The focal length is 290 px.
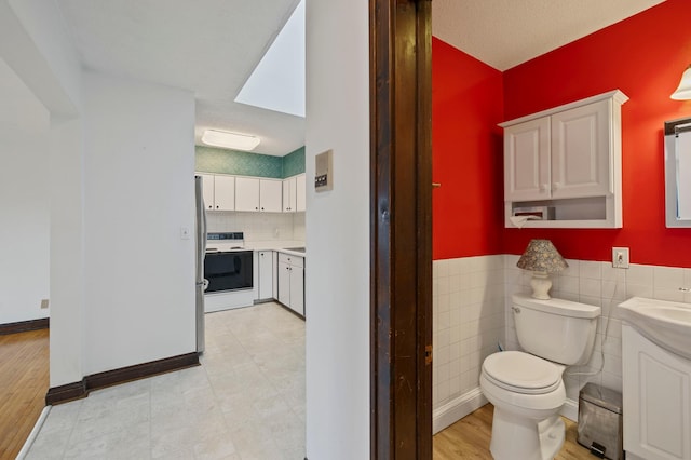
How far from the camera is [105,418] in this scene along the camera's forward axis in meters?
1.92

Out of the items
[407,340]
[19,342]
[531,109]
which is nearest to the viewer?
[407,340]

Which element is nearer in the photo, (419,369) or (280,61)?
(419,369)

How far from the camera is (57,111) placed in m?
2.06

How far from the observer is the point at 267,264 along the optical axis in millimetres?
4590

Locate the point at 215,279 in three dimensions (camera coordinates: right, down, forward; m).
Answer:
(-1.85, 0.70, 4.14)

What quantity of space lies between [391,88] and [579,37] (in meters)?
1.95

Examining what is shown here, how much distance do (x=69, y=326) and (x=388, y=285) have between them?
254 cm

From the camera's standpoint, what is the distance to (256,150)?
4840mm

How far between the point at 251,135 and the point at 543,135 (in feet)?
11.1

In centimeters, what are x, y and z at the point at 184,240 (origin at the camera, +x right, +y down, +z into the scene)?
(-149, 9, 268)

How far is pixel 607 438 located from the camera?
5.28 feet

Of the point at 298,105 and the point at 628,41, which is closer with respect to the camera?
the point at 628,41

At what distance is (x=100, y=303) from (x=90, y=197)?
2.80 ft

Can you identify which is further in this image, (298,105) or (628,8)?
(298,105)

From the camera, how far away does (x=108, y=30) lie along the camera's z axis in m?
1.87

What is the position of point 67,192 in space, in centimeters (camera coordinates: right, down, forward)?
(-204, -27, 213)

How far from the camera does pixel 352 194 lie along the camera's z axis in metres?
1.09

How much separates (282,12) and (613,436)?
3.06 m

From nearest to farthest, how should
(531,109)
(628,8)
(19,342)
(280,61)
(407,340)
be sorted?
(407,340), (628,8), (531,109), (280,61), (19,342)

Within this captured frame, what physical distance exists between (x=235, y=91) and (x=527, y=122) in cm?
246

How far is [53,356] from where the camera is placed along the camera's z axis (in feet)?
6.87

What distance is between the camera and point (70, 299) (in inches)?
84.0
